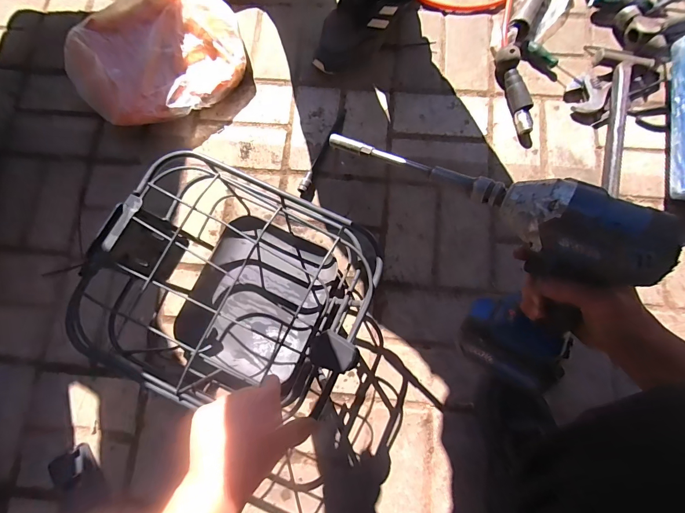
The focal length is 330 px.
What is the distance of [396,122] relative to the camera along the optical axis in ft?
2.161

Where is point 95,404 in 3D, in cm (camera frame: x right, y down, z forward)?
(-42.7, 25.6, 57.3)

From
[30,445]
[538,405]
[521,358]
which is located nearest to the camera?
[521,358]

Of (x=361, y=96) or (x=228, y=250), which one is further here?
(x=361, y=96)

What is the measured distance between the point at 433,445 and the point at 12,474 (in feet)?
2.303

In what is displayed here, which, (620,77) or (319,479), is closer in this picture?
(319,479)

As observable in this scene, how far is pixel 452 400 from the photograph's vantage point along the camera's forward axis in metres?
0.557

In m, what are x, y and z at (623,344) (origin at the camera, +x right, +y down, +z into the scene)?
(0.252, 0.079, 0.297)

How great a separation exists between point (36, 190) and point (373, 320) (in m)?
0.697

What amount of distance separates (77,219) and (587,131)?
0.991m

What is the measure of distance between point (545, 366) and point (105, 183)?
31.39 inches

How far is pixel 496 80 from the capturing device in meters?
0.657

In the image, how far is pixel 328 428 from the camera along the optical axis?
21.74 inches

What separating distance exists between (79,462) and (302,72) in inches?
32.30

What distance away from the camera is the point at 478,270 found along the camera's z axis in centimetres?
59.8

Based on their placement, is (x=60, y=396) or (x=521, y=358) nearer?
(x=521, y=358)

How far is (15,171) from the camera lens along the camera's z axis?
25.88 inches

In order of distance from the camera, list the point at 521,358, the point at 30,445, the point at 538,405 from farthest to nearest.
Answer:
the point at 30,445 > the point at 538,405 > the point at 521,358

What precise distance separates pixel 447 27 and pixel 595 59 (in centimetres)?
28.8

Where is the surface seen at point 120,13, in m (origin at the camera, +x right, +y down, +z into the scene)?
(-0.461, -0.506, 0.689)

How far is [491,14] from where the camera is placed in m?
0.699

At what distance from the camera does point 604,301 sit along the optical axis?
287 millimetres

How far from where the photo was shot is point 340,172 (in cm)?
63.8
